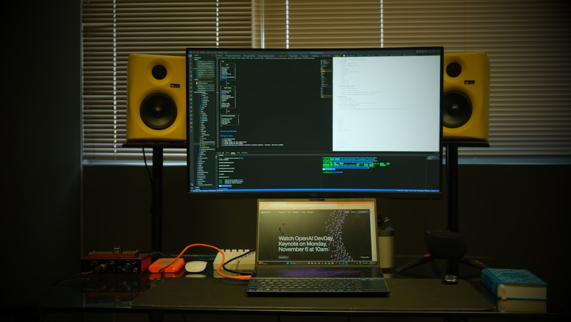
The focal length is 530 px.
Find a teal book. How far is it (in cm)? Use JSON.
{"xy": [514, 283], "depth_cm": 121.4}
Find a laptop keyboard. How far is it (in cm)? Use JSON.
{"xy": [311, 284], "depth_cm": 123.8}
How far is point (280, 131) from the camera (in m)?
1.45
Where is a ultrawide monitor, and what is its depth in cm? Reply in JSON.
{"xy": [314, 122], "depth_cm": 144.8}
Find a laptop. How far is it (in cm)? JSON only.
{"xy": [317, 249], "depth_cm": 139.8}
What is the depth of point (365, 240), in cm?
140.5
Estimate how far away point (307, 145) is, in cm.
145.3
